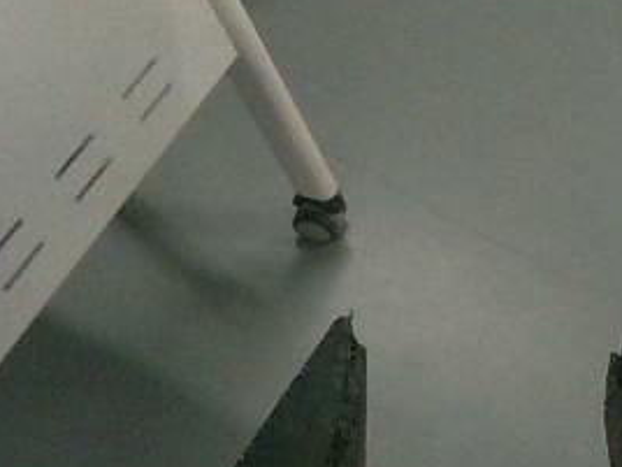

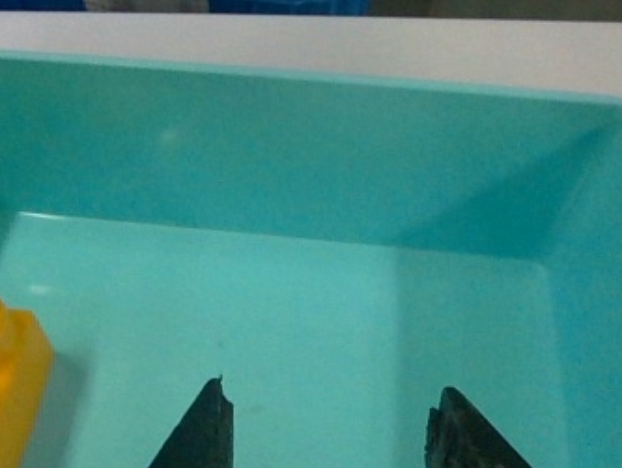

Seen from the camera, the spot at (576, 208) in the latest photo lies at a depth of 12.4 inches.
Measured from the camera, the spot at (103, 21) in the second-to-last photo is 30.2 inches away.
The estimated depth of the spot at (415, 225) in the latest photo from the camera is 13.4 inches.
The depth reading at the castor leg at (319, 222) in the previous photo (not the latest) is 44.6 inches.
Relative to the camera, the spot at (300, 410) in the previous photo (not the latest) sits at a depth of 3.4 inches.
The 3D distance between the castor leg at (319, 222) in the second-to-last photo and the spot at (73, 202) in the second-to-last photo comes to 15.3 inches.
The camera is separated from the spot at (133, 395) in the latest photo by 12.1 inches.
